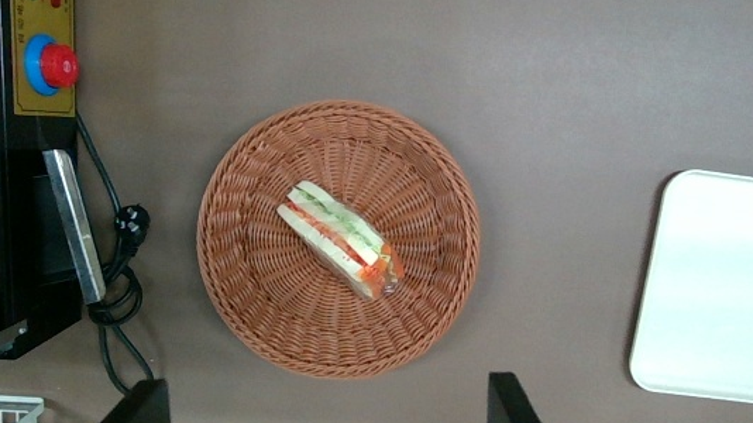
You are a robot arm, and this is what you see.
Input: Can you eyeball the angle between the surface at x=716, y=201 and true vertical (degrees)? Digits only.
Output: 90
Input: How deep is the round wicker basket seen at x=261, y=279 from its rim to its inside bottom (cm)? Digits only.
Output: 4
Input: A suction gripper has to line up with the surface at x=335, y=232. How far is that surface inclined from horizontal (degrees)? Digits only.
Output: 46
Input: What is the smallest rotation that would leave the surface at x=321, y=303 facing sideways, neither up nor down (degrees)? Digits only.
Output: 87
